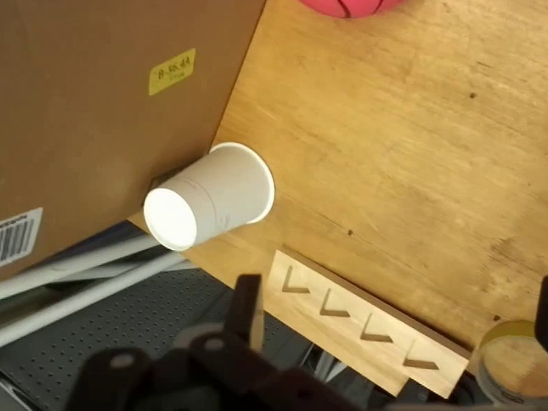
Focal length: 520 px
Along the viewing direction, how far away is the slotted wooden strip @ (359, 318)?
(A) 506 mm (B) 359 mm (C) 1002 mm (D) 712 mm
(A)
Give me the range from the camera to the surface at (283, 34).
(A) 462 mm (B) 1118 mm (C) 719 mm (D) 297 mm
(A)
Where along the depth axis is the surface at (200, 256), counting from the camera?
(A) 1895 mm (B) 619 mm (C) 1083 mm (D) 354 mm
(B)
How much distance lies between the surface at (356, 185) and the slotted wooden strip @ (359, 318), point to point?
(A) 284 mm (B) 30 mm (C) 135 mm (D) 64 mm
(C)
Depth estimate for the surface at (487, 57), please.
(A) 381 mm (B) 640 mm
(A)
